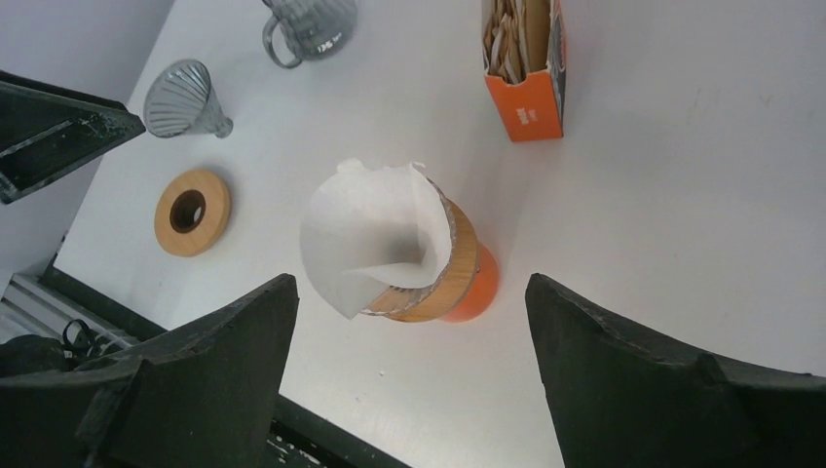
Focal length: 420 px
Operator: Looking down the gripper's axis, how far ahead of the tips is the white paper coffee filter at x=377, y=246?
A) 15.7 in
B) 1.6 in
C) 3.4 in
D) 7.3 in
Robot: C)
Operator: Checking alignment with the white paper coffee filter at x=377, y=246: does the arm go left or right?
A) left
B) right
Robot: A)
